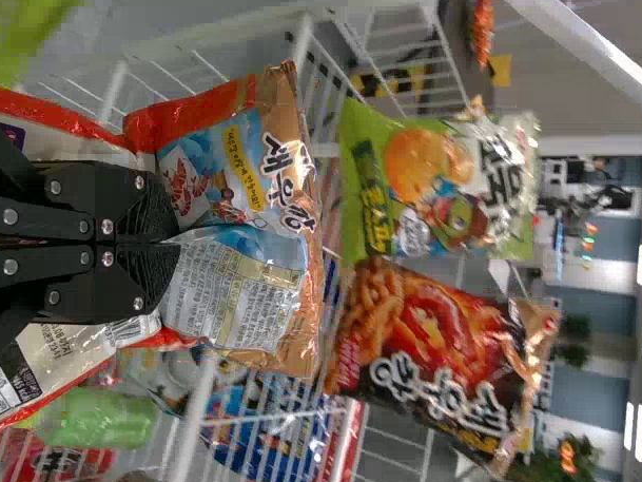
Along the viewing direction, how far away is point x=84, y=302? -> Close to 4.9 inches.
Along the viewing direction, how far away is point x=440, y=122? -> Close to 16.3 inches.
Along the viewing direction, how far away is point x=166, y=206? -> Close to 6.7 inches.
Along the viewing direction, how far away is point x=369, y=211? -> Close to 16.0 inches.
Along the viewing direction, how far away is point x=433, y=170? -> Close to 16.2 inches.
